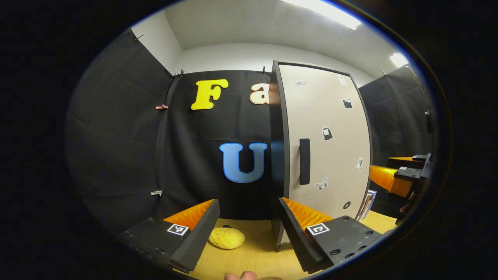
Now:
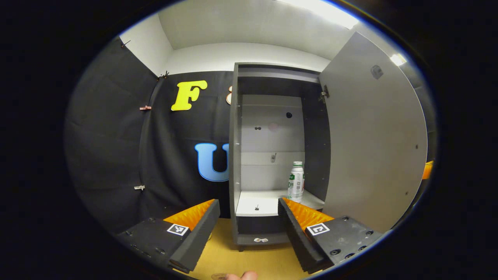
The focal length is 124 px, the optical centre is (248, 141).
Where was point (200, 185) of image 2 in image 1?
[225, 187]
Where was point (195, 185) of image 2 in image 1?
[220, 188]
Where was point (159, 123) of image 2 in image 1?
[177, 123]
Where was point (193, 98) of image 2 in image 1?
[215, 97]
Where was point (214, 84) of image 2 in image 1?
[235, 83]
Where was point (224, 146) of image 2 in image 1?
[251, 146]
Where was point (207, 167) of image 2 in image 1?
[233, 168]
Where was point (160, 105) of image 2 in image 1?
[178, 105]
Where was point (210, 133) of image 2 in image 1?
[236, 132]
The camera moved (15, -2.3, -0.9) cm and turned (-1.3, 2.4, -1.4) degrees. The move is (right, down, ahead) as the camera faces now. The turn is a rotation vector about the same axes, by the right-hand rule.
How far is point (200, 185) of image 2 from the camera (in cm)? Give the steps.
In image 1: (225, 187)
Lens distortion: too large to triangulate
Depth ≈ 80.5 cm
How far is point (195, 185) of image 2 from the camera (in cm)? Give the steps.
In image 1: (220, 188)
Lens distortion: too large to triangulate
Depth ≈ 80.2 cm
